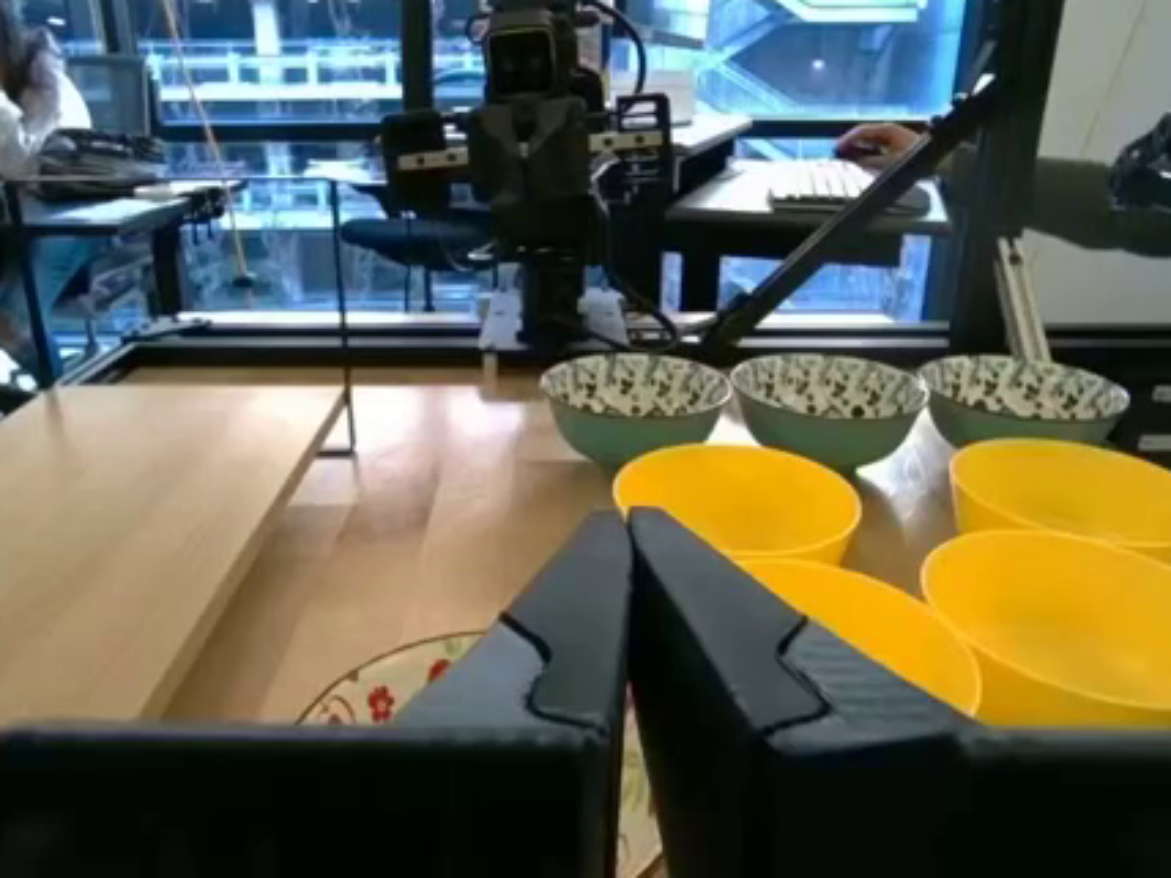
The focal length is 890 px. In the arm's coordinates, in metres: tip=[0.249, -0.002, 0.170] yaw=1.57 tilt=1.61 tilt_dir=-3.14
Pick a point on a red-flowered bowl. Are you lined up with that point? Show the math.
Red-flowered bowl: at (373, 690)
Spot straight below the gripper: below the image
Offset right in the image ≈ -0.070 m
Offset up in the image ≈ 0.178 m
Image right, in the arm's axes = (cos(yaw), sin(yaw)) = (cos(1.57), sin(1.57)) = (0.001, 1.000)
Image up, in the arm's axes = (-sin(yaw), cos(yaw)) = (-1.000, 0.001)
Move = offset right × image right + offset up × image up = -0.070 × (0.001, 1.000) + 0.178 × (-1.000, 0.001) = (-0.178, -0.070) m
Goal = tip + move = (0.249, -0.002) + (-0.178, -0.070) = (0.071, -0.072) m
Length of the move = √((-0.178)² + (-0.070)²) = 0.191 m
Lined up (within 0.02 m)? 0.191 ≥ 0.02, so no
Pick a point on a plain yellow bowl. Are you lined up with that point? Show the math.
Plain yellow bowl: at (767, 504)
Spot straight below the gripper: below the image
Offset right in the image ≈ 0.107 m
Offset up in the image ≈ 0.320 m
Image right, in the arm's axes = (cos(yaw), sin(yaw)) = (cos(1.57), sin(1.57)) = (0.001, 1.000)
Image up, in the arm's axes = (-sin(yaw), cos(yaw)) = (-1.000, 0.001)
Move = offset right × image right + offset up × image up = 0.107 × (0.001, 1.000) + 0.320 × (-1.000, 0.001) = (-0.320, 0.107) m
Goal = tip + move = (0.249, -0.002) + (-0.320, 0.107) = (-0.071, 0.105) m
Length of the move = √((-0.320)² + 0.107²) = 0.337 m
Lined up (within 0.02 m)? 0.337 ≥ 0.02, so no
